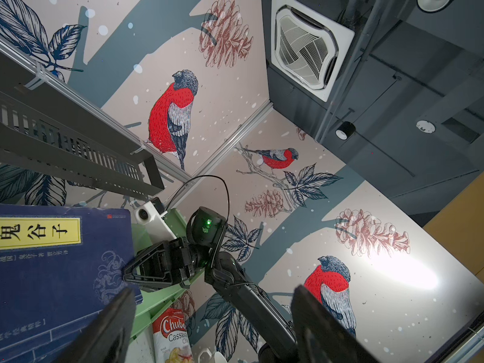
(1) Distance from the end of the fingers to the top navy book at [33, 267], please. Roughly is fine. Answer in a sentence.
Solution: The distance from the fingertips to the top navy book at [33, 267] is 22 cm.
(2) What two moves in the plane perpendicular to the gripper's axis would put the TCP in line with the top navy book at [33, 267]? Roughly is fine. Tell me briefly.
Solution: Move 18 cm to the left and 9 cm down.
